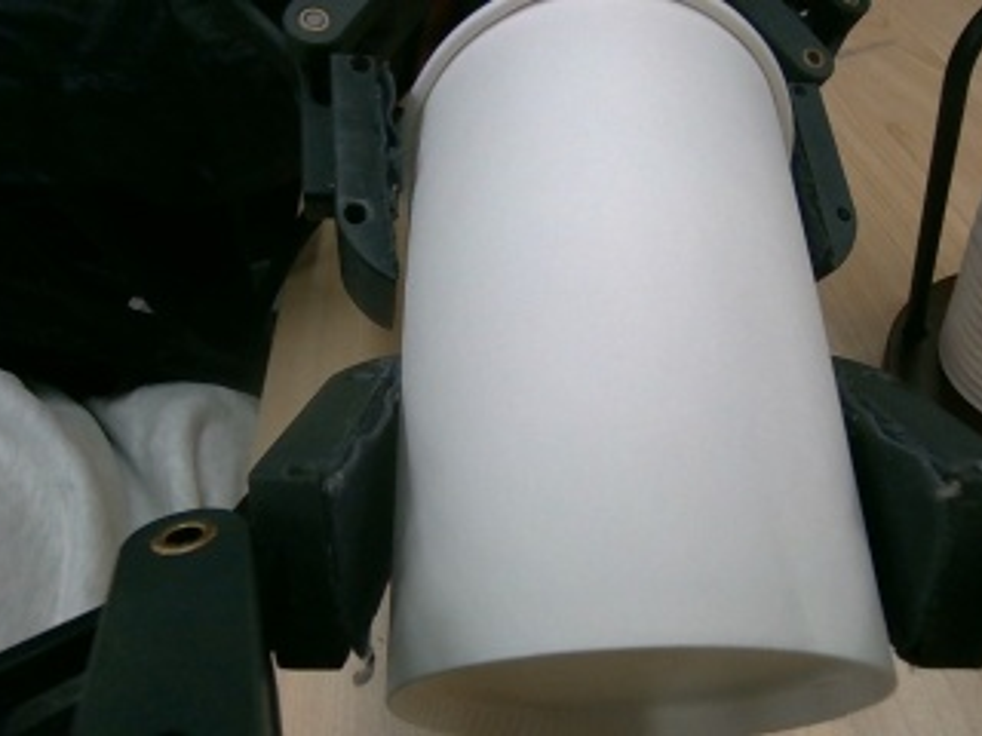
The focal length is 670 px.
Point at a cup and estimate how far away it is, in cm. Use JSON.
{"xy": [624, 381], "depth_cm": 6.7}
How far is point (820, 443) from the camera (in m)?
0.073
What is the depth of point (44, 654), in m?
0.066
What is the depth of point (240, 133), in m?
0.272
